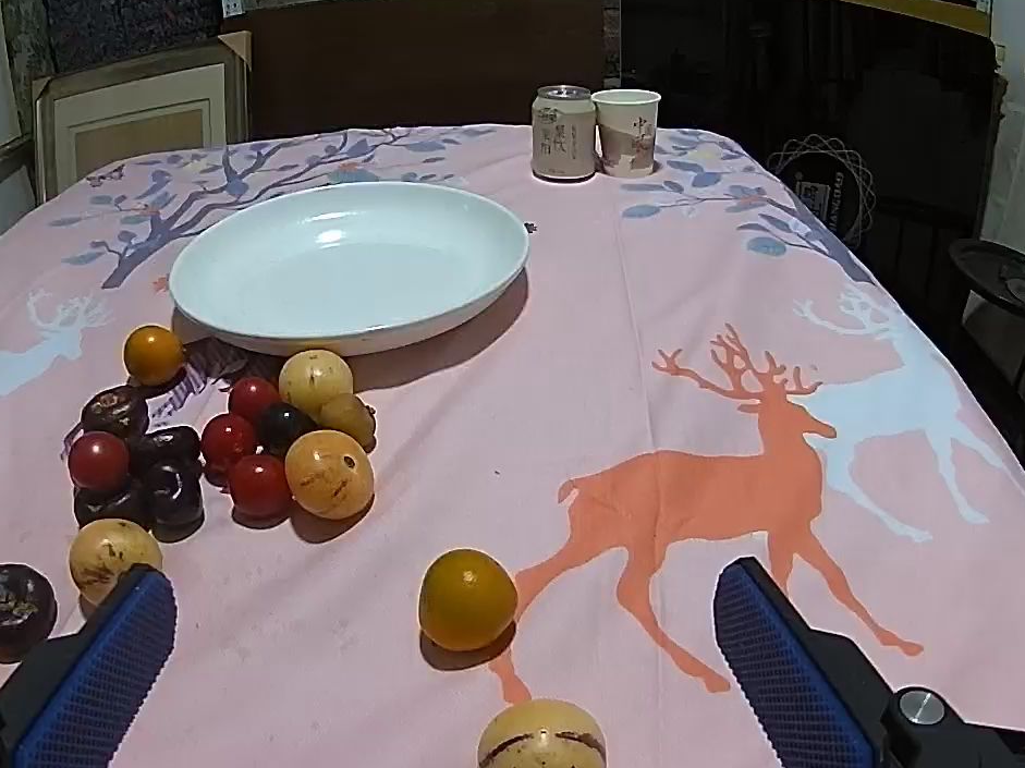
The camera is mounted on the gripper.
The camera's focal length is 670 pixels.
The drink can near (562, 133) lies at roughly 632 mm from the camera.
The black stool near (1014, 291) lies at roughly 1053 mm from the camera.
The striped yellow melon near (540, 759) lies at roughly 178 mm from the camera.
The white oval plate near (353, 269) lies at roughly 504 mm from the camera.
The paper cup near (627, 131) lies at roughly 633 mm from the camera.
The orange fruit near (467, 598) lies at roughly 233 mm from the camera.
